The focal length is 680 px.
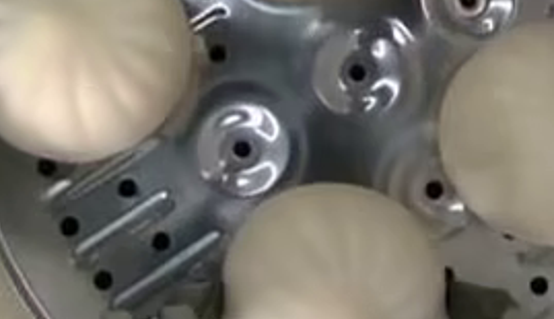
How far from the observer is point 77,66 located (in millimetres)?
208

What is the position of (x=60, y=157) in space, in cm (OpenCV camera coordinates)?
(-7.1, -0.1, 22.9)

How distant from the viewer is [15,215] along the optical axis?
9.67 inches

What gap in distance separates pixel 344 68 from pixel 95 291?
0.121m

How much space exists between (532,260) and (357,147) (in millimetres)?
77

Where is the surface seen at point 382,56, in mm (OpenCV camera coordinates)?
(39, -39, 253)

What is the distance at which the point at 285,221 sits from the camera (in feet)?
0.772

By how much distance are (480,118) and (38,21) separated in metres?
0.143

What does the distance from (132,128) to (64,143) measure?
0.022 m

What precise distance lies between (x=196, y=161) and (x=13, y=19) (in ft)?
0.259

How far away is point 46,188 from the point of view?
0.820 ft

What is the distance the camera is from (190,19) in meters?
0.254

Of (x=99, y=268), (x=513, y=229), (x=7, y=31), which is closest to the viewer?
(x=7, y=31)

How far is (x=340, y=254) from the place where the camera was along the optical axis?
0.230 m

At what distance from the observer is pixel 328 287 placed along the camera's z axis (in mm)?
227

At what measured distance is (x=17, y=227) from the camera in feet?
0.804

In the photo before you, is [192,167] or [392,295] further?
[192,167]

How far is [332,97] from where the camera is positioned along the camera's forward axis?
253mm

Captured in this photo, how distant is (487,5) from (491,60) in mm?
37

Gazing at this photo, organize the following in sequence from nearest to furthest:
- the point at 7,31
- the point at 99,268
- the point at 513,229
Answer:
the point at 7,31 → the point at 513,229 → the point at 99,268

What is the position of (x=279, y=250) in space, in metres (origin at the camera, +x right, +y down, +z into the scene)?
(0.001, 0.031, 0.232)

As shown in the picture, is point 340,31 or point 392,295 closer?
point 392,295
